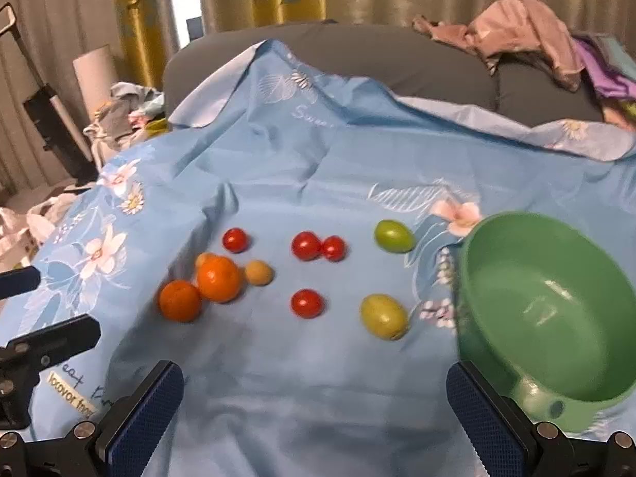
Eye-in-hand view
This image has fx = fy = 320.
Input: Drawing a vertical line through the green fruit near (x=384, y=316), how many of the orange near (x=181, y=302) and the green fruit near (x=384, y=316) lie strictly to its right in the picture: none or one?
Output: None.
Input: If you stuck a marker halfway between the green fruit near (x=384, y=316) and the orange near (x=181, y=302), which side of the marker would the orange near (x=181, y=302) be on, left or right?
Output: Left.
